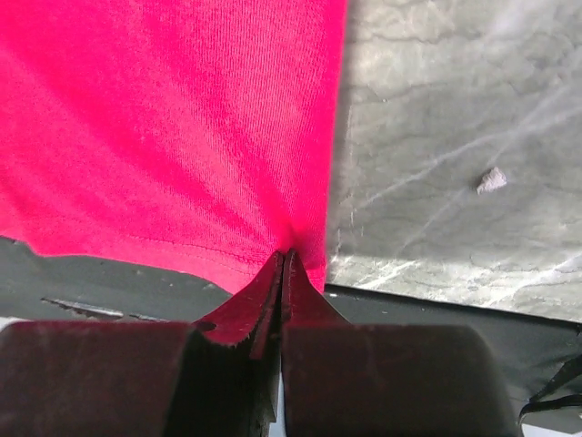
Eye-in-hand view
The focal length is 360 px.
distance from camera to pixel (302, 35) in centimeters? 8.8
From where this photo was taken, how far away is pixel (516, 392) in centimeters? 20.9
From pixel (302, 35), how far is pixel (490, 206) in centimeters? 7.9
